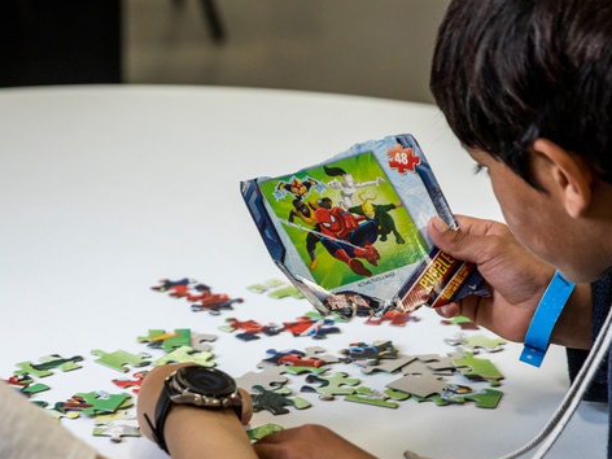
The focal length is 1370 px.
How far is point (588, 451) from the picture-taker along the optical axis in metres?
1.06

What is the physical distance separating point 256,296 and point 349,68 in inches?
161

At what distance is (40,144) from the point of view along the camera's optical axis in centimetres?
182

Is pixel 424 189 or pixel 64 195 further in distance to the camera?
pixel 64 195

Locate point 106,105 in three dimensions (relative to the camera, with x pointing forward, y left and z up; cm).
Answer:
(202, 29, 18)

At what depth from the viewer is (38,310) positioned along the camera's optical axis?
1.27 m

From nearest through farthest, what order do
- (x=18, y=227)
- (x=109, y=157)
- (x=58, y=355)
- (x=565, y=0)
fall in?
(x=565, y=0), (x=58, y=355), (x=18, y=227), (x=109, y=157)

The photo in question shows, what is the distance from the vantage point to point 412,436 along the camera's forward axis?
1062 mm

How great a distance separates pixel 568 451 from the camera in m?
1.06

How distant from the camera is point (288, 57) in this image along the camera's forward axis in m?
5.50

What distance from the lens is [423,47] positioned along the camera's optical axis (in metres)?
5.66

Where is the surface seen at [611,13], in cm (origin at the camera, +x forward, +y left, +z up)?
(93, -21, 14)

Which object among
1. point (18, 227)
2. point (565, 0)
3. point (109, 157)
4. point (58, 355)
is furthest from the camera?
point (109, 157)

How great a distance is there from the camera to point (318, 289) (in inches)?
45.6

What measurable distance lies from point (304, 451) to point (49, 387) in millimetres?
251

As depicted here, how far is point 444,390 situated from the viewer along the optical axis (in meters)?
1.15

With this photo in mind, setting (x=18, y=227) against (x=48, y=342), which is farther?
(x=18, y=227)

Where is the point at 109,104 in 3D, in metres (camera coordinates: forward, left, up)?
(2.03, 0.29, 0.18)

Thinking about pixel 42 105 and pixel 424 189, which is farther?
pixel 42 105

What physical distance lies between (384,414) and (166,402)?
0.20 metres

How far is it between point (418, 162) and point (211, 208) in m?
0.43

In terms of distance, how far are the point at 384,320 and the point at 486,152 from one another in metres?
0.29

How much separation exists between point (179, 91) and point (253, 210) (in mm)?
956
